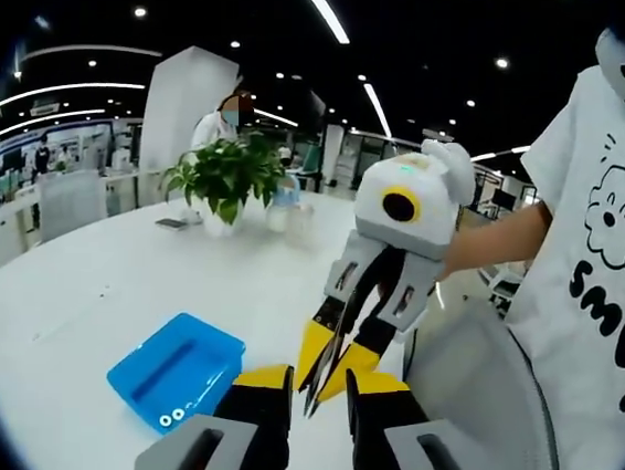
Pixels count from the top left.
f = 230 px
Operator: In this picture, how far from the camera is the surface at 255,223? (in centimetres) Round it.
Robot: 90
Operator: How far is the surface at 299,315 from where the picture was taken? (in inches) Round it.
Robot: 17
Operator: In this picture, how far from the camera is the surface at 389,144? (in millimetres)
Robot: 5199
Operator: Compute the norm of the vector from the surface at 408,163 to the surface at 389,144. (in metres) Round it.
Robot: 5.80
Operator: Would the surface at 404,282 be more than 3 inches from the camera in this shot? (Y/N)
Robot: Y.
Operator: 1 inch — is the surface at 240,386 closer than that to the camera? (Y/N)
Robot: N.
